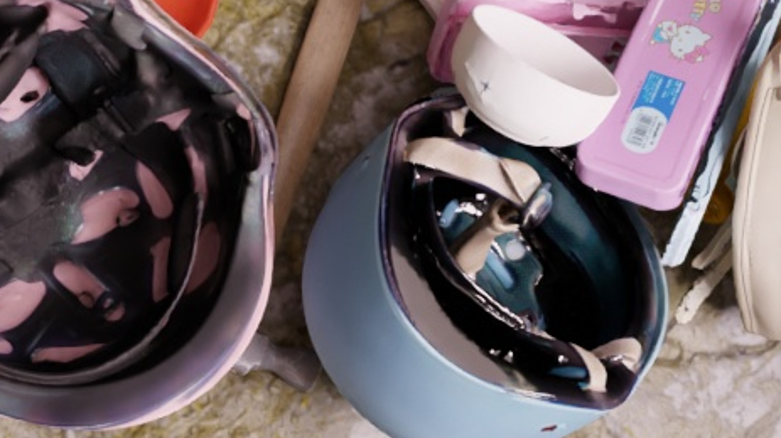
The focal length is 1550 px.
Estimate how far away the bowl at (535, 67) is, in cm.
95.1
